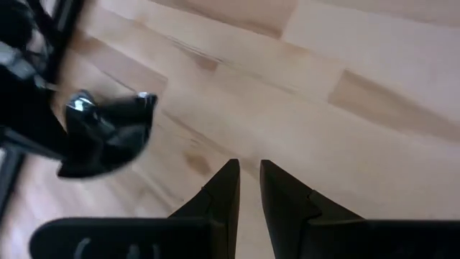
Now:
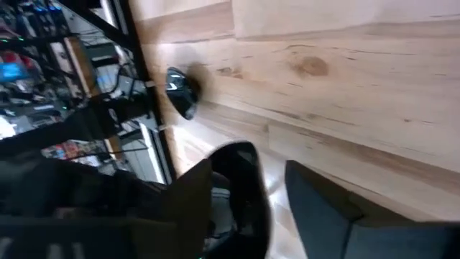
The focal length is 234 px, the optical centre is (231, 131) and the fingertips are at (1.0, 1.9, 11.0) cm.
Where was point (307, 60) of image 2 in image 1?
[198, 157]
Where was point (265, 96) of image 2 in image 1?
[155, 164]
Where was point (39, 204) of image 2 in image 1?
out of view
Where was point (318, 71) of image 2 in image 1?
[200, 169]
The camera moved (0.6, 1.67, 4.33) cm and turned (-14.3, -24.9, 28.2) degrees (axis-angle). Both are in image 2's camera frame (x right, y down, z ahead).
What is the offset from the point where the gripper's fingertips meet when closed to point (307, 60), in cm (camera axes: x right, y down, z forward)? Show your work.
Match in image 1: (198, 157)
Lens distortion: small
Without the rotation = (198, 157) rotated by (14.3, 24.9, -28.2) degrees = (301, 87)
Parallax in y = 87 - 60 = 27 px
Pixels from centre = 87 - 131 = -44 px
Depth = (focal length × move down - pixels from centre × move ahead) / parallax = (234 × 1.67 - (-44) × 4.33) / 27 = (390.78 - (-190.52)) / 27 = 581.3 / 27 = 21.5 cm
Right of the camera = (x - centre x) × depth / focal length = (307 - 231) × 21.5 / 234 = 7.0 cm
Down from the camera = (y - centre y) × depth / focal length = (60 - 131) × 21.5 / 234 = -6.5 cm
Offset = (right, down, depth) - fingertips = (7.0, -6.5, 21.5) - (1.0, 1.9, 11.0) = (6.0, -8.4, 10.5) cm
Between the fingers? no
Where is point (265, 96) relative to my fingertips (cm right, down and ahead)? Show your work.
Match in image 1: (155, 164)
Lens distortion: small
Without the rotation = (155, 164) rotated by (14.3, 24.9, -28.2) degrees = (266, 113)
Parallax in y = 113 - 96 = 17 px
Pixels from centre = 113 - 131 = -18 px
Depth = (focal length × move down - pixels from centre × move ahead) / parallax = (234 × 1.67 - (-18) × 4.33) / 17 = (390.78 - (-77.94)) / 17 = 468.72 / 17 = 27.6 cm
Right of the camera = (x - centre x) × depth / focal length = (265 - 231) × 27.6 / 234 = 4.0 cm
Down from the camera = (y - centre y) × depth / focal length = (96 - 131) × 27.6 / 234 = -4.1 cm
Offset = (right, down, depth) - fingertips = (4.0, -4.1, 27.6) - (1.0, 1.9, 11.0) = (3.0, -6.0, 16.6) cm
Between the fingers? no
